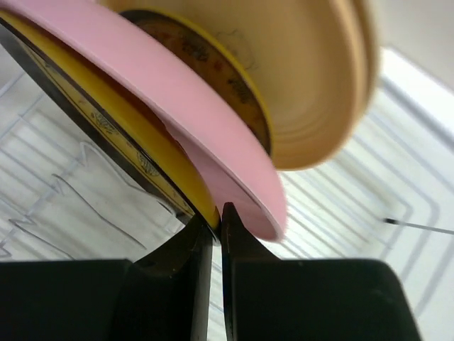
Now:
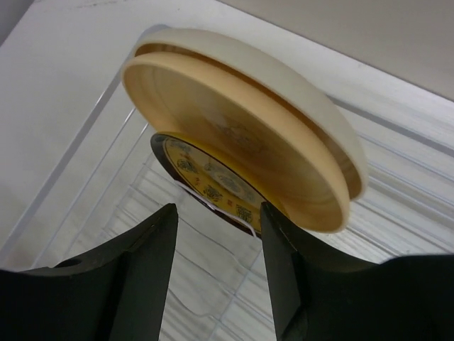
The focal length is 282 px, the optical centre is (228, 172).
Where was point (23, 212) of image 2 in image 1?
out of view
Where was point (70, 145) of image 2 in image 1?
out of view
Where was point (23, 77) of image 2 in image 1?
out of view
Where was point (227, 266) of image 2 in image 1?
hidden
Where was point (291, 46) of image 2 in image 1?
out of view
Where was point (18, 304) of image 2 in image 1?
on the gripper
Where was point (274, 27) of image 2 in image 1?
out of view
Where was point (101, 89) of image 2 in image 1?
out of view
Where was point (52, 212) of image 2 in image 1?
out of view
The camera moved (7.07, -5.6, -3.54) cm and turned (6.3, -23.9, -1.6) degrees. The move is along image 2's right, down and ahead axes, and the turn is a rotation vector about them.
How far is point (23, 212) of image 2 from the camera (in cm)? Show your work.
Match in image 1: out of view, so can't triangulate
Depth ≈ 37.9 cm
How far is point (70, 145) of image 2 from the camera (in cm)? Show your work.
Match in image 1: out of view, so can't triangulate
Depth ≈ 38.7 cm
